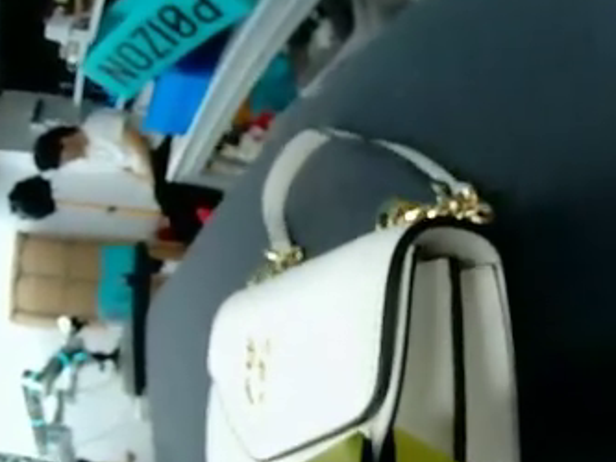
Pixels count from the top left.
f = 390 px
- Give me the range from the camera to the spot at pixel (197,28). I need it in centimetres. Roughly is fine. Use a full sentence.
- The camera is separated from the spot at pixel (197,28) by 63cm.
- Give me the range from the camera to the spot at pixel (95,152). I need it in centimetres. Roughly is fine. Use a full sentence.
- The camera is separated from the spot at pixel (95,152) by 197cm.
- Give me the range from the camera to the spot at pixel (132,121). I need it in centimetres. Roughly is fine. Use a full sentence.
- The camera is separated from the spot at pixel (132,121) by 202cm.
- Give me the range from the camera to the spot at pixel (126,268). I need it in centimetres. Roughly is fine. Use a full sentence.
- The camera is separated from the spot at pixel (126,268) by 167cm.
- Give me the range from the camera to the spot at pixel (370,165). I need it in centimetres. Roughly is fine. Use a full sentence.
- The camera is separated from the spot at pixel (370,165) by 22cm.
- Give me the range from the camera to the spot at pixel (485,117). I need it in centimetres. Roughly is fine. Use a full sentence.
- The camera is separated from the spot at pixel (485,117) by 15cm.
